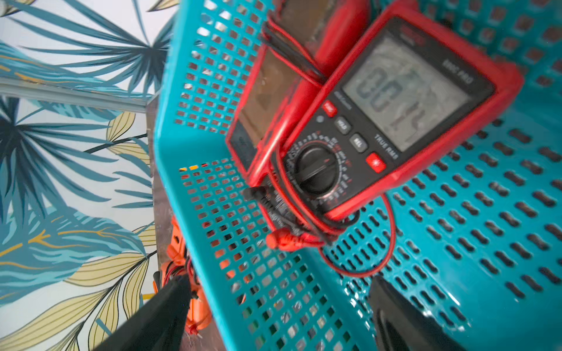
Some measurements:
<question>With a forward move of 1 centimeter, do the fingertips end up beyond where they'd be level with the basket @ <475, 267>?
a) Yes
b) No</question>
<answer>b</answer>
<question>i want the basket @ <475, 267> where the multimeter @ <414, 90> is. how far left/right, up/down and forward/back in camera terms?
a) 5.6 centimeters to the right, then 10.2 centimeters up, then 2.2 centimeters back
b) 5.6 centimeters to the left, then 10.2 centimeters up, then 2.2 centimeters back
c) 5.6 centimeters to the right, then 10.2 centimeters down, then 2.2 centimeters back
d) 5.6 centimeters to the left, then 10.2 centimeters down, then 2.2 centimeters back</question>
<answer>b</answer>
